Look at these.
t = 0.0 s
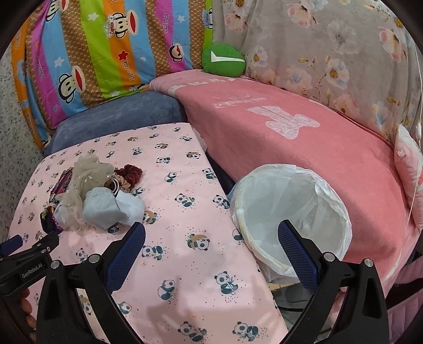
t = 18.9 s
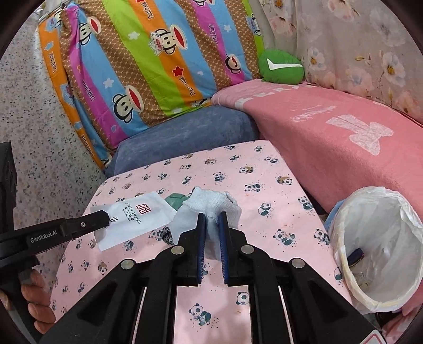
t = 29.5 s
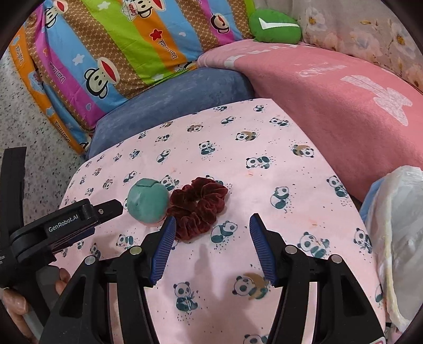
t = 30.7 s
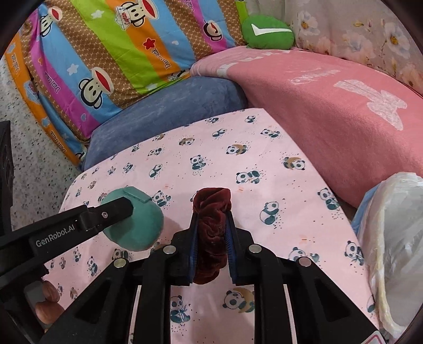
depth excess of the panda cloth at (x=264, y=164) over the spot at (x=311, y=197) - 5.9 centimetres.
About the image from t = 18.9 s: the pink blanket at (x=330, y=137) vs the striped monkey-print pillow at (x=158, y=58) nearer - The pink blanket.
